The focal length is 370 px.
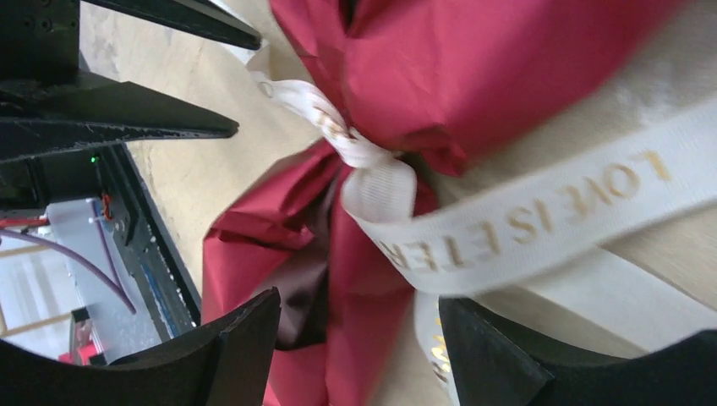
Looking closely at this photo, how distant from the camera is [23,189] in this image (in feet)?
1.295

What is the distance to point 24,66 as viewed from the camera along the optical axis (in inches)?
5.70

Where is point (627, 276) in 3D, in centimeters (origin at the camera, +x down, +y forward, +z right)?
(2.2, 11.8, 8.5)

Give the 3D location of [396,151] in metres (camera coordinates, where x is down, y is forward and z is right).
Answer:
(-0.019, 0.125, 0.011)

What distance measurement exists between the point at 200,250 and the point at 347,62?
0.286 meters

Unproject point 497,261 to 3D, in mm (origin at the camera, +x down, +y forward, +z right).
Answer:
(17, 117, 42)

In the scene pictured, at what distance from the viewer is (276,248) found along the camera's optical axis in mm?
165

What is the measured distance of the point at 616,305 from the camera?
0.121 meters

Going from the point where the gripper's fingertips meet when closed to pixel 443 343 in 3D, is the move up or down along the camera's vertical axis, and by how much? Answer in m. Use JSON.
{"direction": "down", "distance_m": 0.028}

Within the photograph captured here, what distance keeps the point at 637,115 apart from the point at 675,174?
0.80 inches

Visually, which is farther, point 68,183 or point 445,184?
point 68,183

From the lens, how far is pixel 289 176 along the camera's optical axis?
0.146m

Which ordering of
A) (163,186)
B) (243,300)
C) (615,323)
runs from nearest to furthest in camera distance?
1. (615,323)
2. (243,300)
3. (163,186)

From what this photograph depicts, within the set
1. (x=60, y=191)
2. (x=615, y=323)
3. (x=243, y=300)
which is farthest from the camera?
(x=60, y=191)

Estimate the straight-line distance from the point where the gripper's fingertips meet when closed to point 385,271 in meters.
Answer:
0.016

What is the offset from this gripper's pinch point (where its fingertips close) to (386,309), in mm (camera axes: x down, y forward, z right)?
(8, 14, 12)

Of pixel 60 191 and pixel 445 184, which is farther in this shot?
pixel 60 191

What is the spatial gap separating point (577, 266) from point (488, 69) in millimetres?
80

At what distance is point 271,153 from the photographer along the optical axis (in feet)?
0.767

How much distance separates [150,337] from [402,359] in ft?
1.428

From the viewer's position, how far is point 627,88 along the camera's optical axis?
0.355 feet

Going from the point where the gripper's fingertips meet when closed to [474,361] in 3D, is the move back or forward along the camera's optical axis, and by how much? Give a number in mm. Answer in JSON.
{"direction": "back", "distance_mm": 43}

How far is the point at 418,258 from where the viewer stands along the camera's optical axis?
117mm

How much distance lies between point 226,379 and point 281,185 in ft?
0.250

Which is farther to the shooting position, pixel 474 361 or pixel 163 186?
pixel 163 186

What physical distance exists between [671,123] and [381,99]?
0.272 ft

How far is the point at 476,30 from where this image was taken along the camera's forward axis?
86mm
